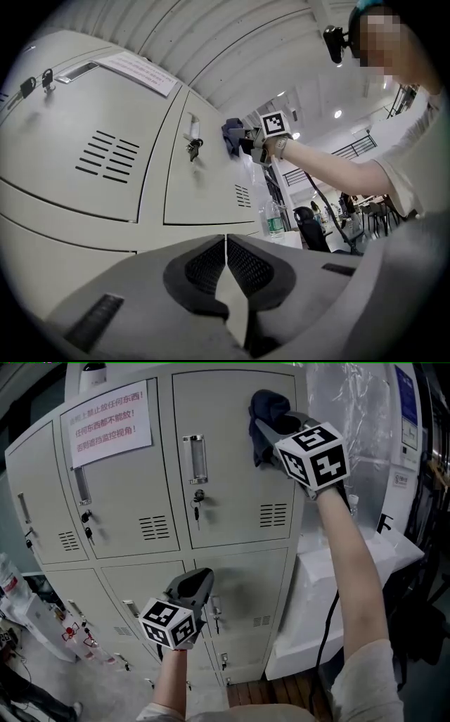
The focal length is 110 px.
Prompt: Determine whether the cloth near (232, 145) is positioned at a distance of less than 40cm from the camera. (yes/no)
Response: Yes.

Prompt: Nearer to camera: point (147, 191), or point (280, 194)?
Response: Point (147, 191).

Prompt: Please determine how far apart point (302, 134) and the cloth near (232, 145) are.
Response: 620cm.

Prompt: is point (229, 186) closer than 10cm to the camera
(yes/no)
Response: No.

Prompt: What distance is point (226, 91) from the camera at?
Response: 114cm.

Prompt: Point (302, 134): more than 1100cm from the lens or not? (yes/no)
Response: No.

